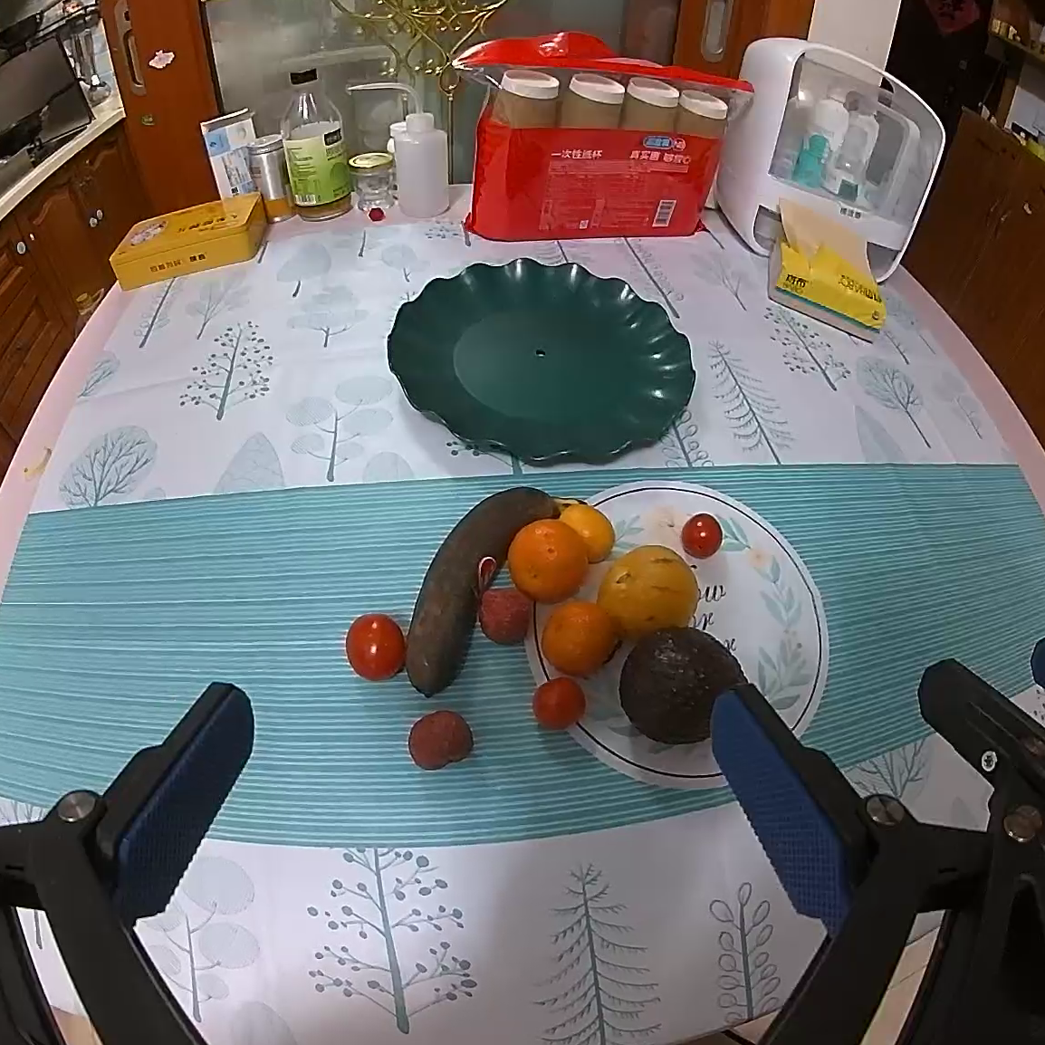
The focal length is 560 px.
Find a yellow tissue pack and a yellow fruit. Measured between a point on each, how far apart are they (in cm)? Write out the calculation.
Yellow tissue pack: at (824, 280), depth: about 46.3 cm
Yellow fruit: at (648, 590), depth: about 27.8 cm
Gap across the image: about 40.9 cm
Depth gap = 46.3 - 27.8 = 18.5 cm
Total distance = sqrt(gap across the image^2 + depth gap^2) = sqrt(40.9^2 + 18.5^2) = 44.9 cm
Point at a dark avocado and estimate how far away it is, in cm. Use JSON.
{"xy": [678, 668], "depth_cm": 25.0}
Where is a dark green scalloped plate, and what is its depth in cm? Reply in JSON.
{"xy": [537, 361], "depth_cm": 43.0}
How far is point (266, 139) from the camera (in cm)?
52.1
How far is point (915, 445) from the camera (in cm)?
40.6
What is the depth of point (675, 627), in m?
0.274
